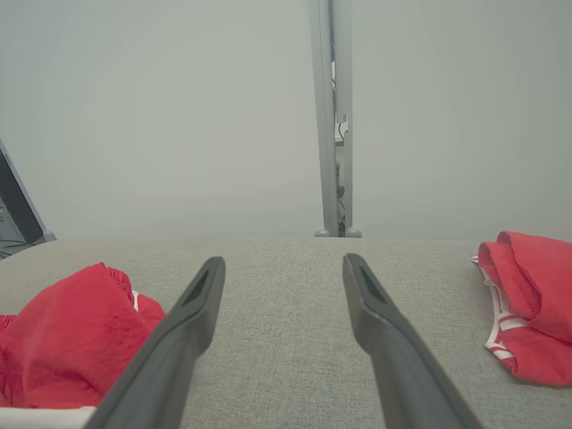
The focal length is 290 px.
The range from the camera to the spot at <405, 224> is 69.9 cm.
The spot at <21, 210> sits 133.7 cm from the camera.
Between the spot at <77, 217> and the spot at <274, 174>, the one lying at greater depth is the spot at <77, 217>.
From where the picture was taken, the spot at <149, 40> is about 66.0 cm away.
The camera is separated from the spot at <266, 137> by 68.9 cm.
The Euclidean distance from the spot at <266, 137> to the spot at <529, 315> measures 58.6 cm.
